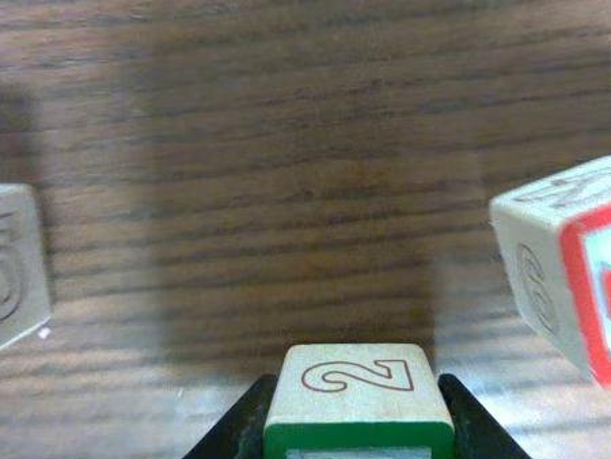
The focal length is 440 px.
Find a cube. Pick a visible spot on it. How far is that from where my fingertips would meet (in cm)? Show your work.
Where the fingertips would meet: at (346, 401), depth ≈ 9.5 cm
Cube: at (357, 432), depth ≈ 6.8 cm
Forward = object depth - fingertip depth = 6.8 - 9.5 = -2.7 cm
Right of the fingertips ≈ 0.2 cm
Down from the fingertips ≈ -0.5 cm
Straight-line distance = sqrt(forward^2 + right^2 + down^2) = sqrt((-2.7)^2 + 0.2^2 + (-0.5)^2) = 2.8 cm
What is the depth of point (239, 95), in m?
0.09
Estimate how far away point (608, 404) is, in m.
0.10
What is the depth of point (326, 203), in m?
0.09
